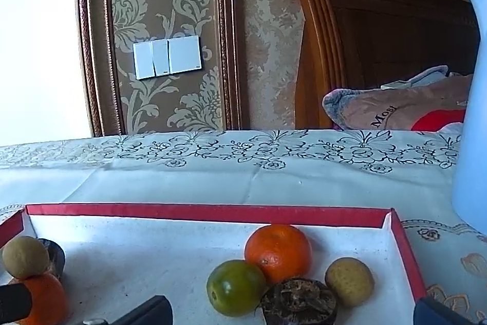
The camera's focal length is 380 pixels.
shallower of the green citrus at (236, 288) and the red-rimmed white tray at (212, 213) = green citrus
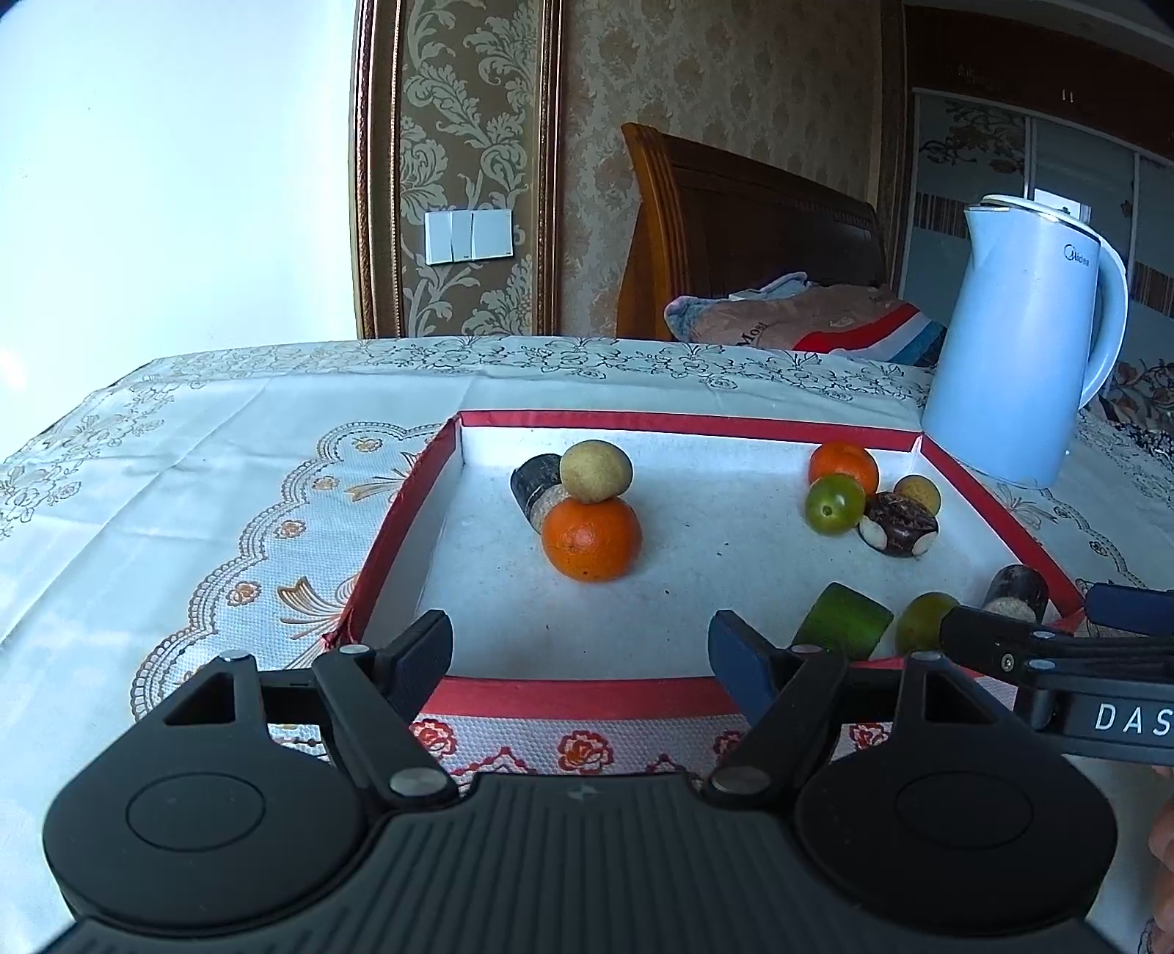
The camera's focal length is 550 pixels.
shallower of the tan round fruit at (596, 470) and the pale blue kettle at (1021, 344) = tan round fruit
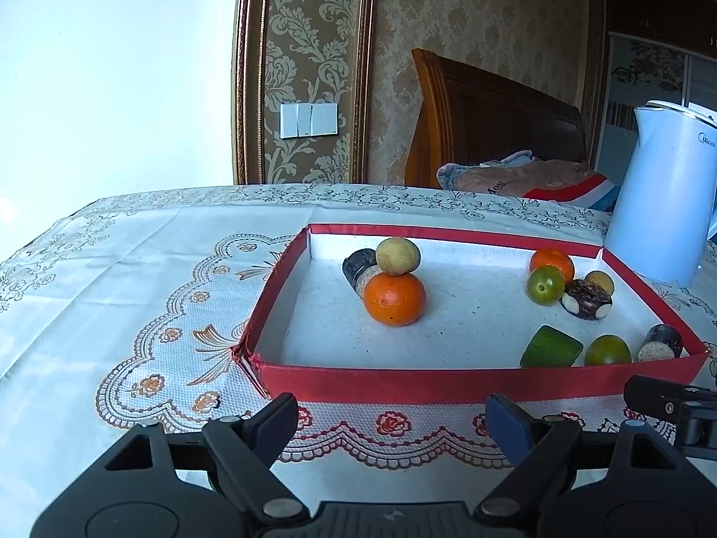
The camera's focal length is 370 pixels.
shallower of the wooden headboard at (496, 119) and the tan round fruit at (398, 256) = tan round fruit
